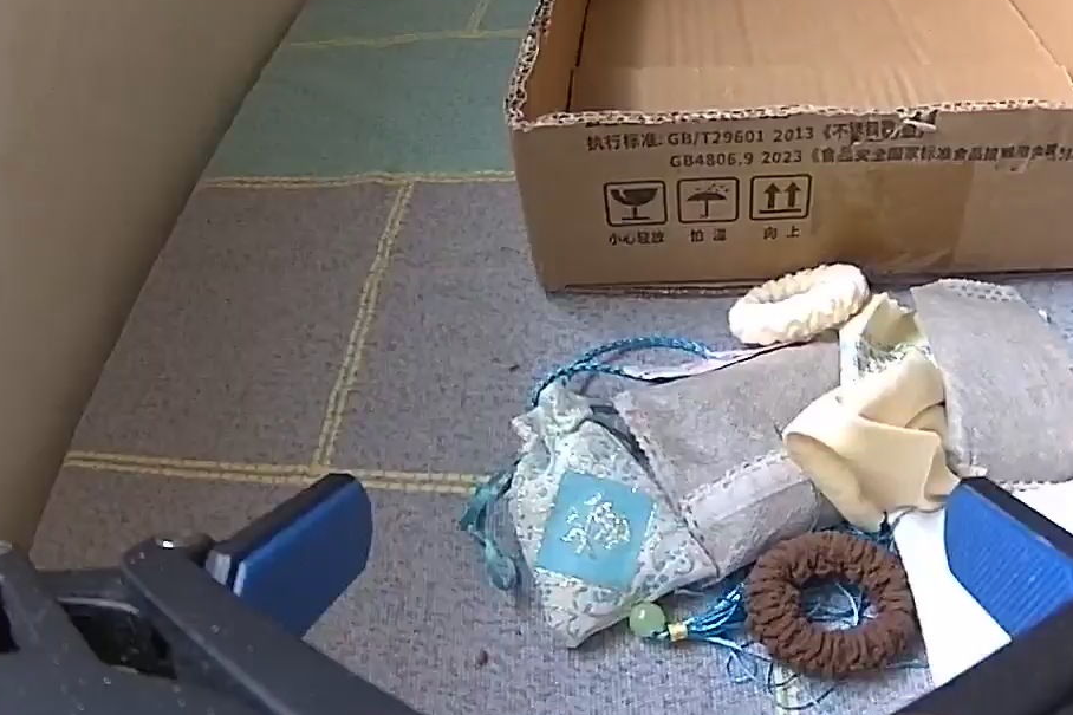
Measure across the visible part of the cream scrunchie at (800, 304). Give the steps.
Real span ≈ 4.9 cm
Opposite edges: (729, 331), (868, 283)
Span in the image = sqrt((868 - 729)^2 + (331 - 283)^2) = 147 px
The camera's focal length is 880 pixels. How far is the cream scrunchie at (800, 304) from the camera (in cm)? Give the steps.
Distance from the camera = focal length * real span / span in the image = 880 * 4.9 / 147 = 29.3 cm
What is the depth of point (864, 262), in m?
0.31
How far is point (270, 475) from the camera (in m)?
0.27
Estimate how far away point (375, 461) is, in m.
0.27
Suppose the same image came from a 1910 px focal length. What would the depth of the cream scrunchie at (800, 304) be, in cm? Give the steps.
Distance from the camera = focal length * real span / span in the image = 1910 * 4.9 / 147 = 63.7 cm
